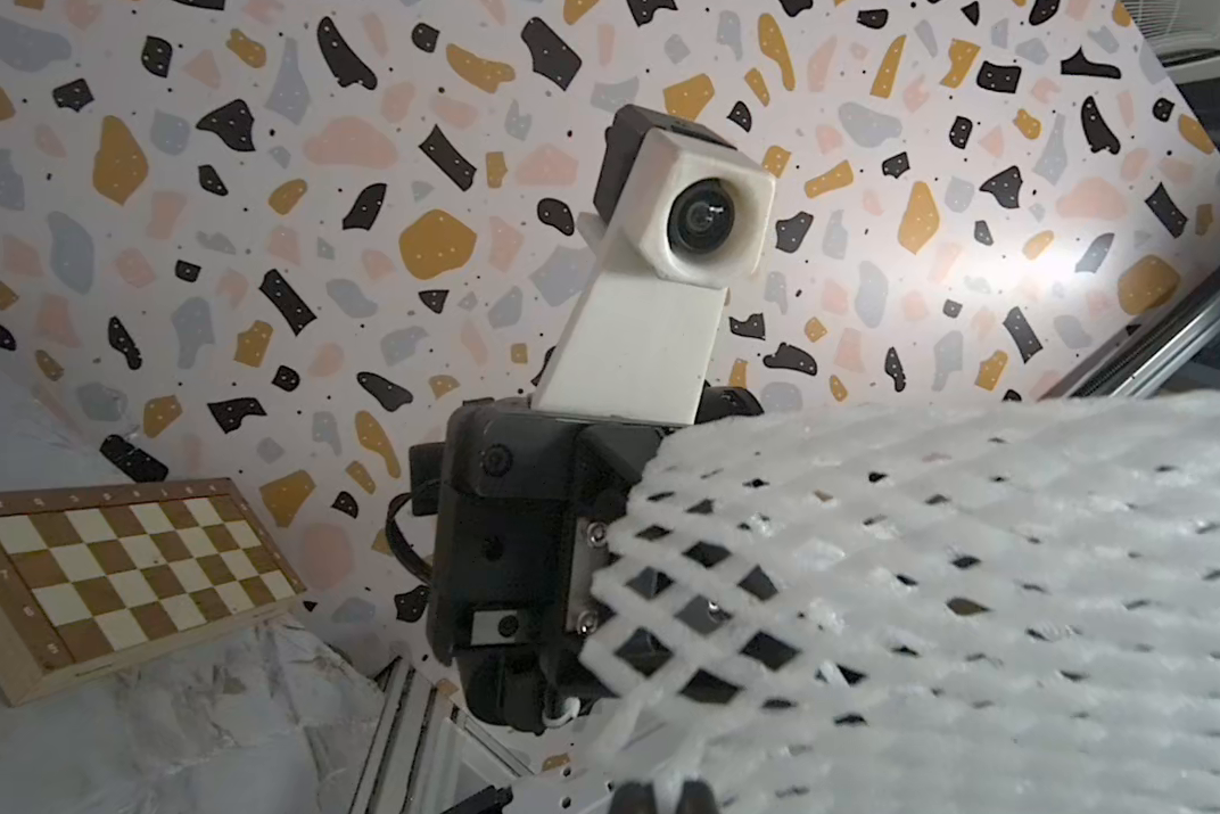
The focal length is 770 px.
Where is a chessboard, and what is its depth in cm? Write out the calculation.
Position in the image: (84, 581)
Edges: (78, 489), (138, 662)
Apparent size = sqrt((138 - 78)**2 + (662 - 489)**2) = 183 px
Actual size ~ 12.5 cm
Depth = focal length * actual size / apparent size = 770 * 12.5 / 183 = 52.6 cm
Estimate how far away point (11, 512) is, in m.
0.467
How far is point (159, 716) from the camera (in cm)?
49.5
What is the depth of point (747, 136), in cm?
70.5
